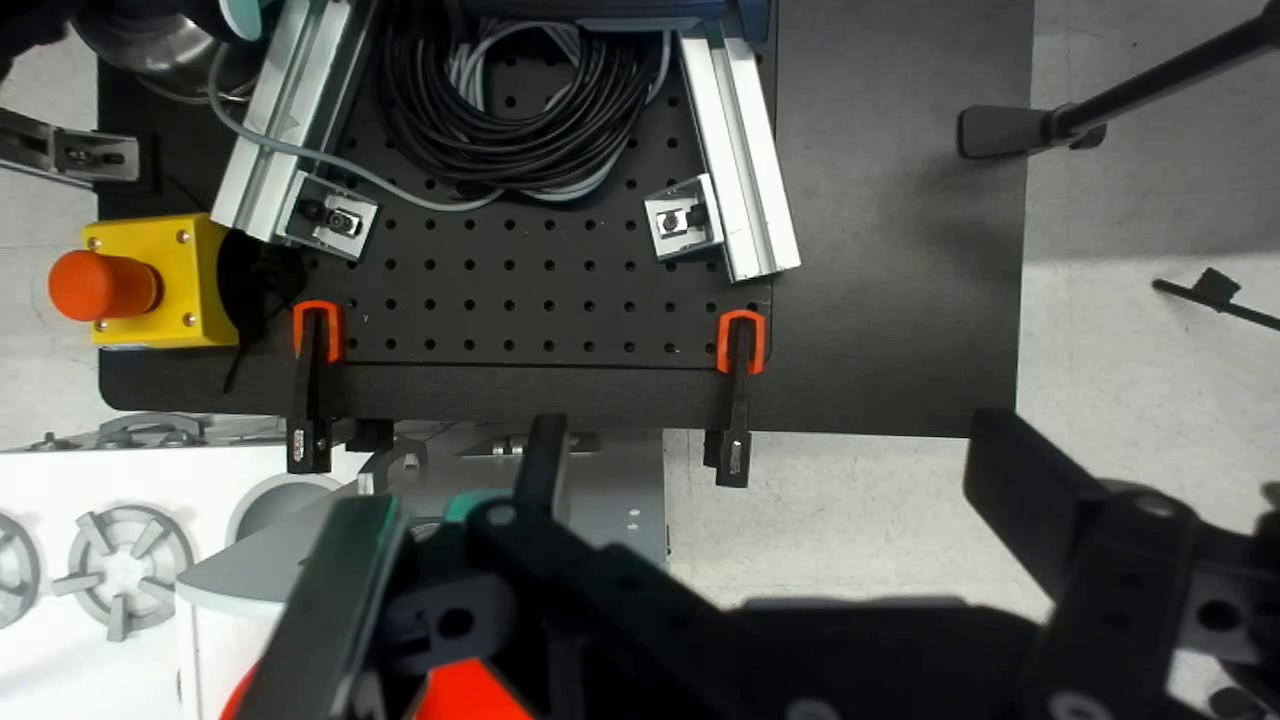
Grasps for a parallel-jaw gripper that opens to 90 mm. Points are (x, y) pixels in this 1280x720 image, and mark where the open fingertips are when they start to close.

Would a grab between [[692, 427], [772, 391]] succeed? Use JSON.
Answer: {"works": true}

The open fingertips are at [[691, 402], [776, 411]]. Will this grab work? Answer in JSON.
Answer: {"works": true}

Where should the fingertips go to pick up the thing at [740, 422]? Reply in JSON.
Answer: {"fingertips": [[708, 394], [760, 395]]}

